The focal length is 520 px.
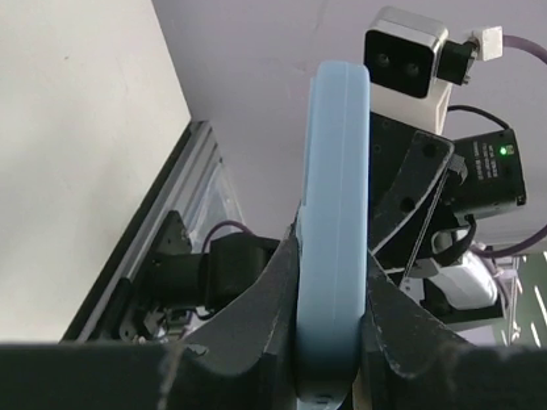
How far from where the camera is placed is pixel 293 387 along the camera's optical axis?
0.10 meters

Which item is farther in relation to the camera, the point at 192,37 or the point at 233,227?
the point at 233,227

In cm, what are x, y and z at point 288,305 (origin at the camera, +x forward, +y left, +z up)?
(10.0, -0.3, -1.9)

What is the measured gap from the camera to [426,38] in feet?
0.90

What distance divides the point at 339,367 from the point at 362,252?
0.86 inches

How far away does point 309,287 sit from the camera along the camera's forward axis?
9.8 centimetres

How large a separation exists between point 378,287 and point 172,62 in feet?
2.40

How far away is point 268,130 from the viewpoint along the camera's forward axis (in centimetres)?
83.2

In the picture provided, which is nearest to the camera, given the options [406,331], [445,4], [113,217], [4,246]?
[406,331]

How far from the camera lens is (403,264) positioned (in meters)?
0.30

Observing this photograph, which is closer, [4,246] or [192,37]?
[4,246]

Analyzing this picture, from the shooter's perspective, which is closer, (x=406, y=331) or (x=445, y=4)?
(x=406, y=331)

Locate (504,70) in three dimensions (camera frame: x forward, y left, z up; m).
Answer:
(0.692, -0.326, 0.191)

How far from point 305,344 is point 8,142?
1.272ft

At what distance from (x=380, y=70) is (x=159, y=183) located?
1.395ft

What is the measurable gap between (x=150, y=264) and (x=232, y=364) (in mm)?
550

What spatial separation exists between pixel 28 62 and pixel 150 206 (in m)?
0.23

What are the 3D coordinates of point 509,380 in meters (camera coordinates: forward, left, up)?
(0.033, -0.016, -0.012)

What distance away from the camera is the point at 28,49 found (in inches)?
17.48

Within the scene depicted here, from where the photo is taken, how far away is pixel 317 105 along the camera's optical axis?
111 millimetres

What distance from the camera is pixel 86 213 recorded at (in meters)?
0.51

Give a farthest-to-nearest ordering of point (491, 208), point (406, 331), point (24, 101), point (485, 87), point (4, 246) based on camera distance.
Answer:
point (485, 87)
point (24, 101)
point (4, 246)
point (491, 208)
point (406, 331)

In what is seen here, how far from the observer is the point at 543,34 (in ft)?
2.14
